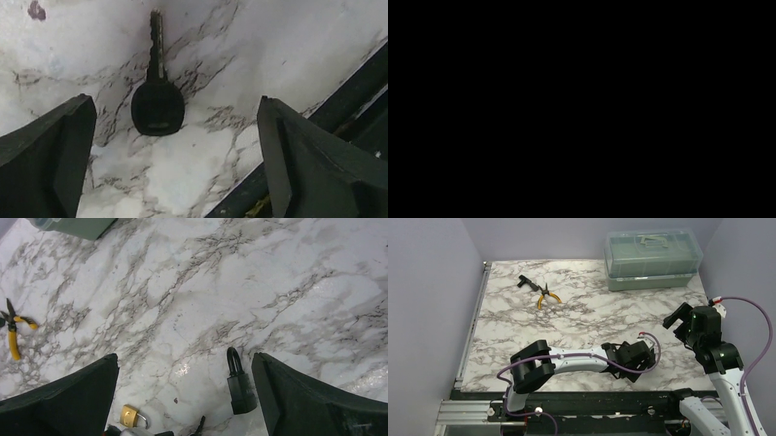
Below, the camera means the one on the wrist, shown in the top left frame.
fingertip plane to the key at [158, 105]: 2.3 centimeters
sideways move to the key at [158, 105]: Left: 1.1 centimeters
